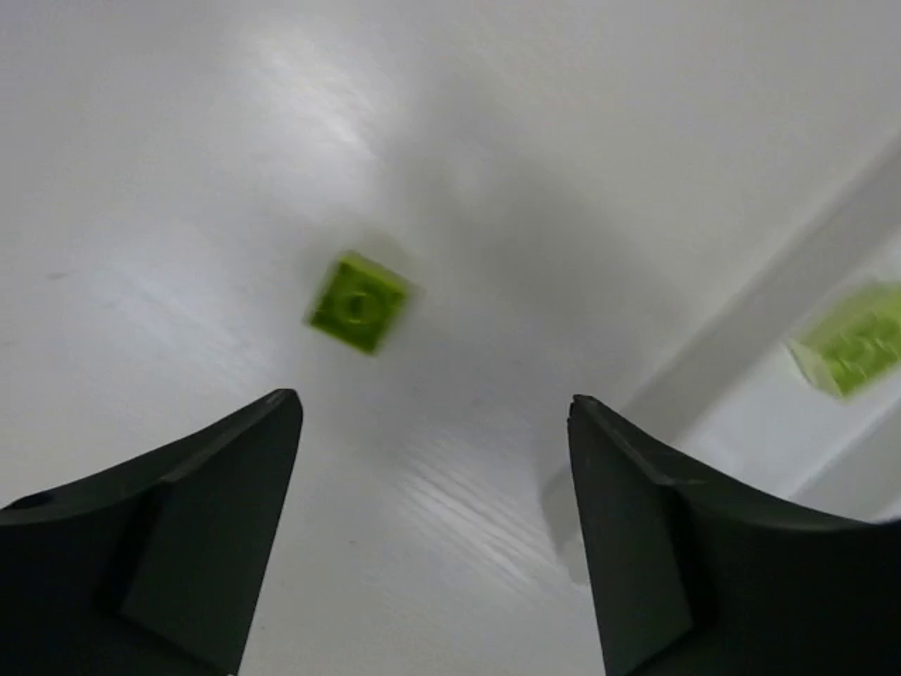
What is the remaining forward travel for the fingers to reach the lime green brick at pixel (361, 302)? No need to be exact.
7 centimetres more.
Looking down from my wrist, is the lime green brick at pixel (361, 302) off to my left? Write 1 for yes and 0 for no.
1
